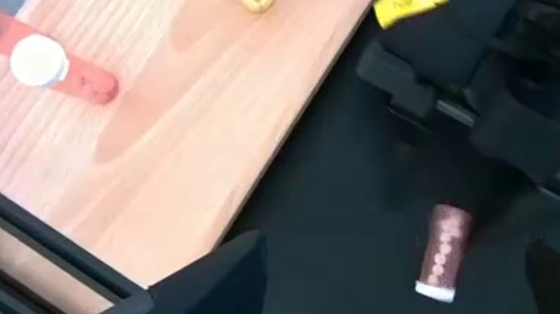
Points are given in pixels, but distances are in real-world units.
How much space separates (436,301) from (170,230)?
188 mm

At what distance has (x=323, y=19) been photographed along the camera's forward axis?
300 mm

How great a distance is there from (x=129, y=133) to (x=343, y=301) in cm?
18.4

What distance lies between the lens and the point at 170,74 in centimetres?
31.4

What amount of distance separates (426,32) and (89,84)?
0.680ft

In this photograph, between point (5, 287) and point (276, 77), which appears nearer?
point (276, 77)

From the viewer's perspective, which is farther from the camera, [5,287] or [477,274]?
[5,287]

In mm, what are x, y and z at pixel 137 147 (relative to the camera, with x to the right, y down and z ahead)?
(-89, -5, 313)

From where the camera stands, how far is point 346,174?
334 mm

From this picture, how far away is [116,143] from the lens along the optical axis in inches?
12.44

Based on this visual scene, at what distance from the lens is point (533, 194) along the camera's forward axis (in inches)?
12.10

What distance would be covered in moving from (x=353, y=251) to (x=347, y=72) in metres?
0.13

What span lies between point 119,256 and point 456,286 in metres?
0.23

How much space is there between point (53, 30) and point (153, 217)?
14.0 cm

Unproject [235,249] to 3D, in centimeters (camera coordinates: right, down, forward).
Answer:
(-0.9, 1.8, 9.4)

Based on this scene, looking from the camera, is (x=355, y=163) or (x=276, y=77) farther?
(x=355, y=163)

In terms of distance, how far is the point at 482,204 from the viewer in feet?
1.03

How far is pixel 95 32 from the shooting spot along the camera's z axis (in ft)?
1.07

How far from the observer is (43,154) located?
32.4 centimetres

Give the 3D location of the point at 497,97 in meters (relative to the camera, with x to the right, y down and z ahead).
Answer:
(0.103, -0.028, 0.208)

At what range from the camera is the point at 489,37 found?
0.22 m
